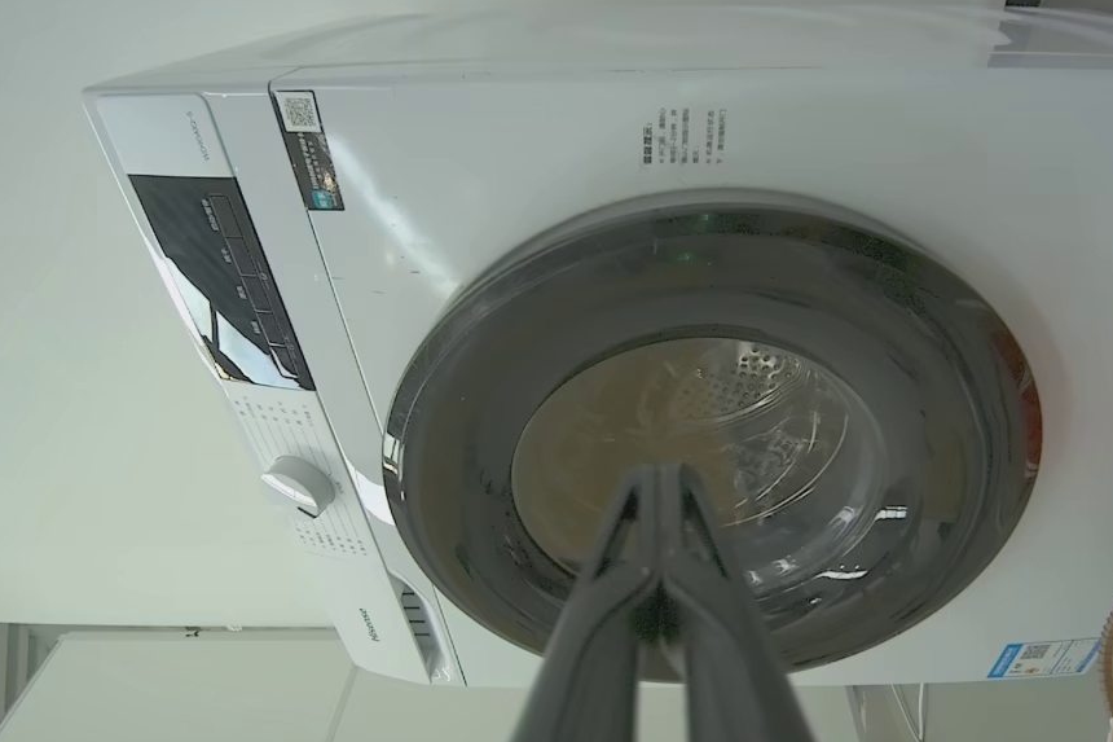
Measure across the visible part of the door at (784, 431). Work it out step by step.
True size ≈ 44.6 cm
Opposite edges: (395, 407), (1036, 447)
Apparent size = √((1036 − 395)² + (447 − 407)²) = 642 px
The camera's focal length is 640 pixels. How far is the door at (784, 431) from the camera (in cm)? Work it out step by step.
Distance = focal length × true size / apparent size = 640 × 44.6 / 642 = 44.5 cm
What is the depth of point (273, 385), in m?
0.47
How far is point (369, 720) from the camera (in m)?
1.40
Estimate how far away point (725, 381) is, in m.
0.52
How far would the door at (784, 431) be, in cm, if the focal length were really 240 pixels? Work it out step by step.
Distance = focal length × true size / apparent size = 240 × 44.6 / 642 = 16.7 cm
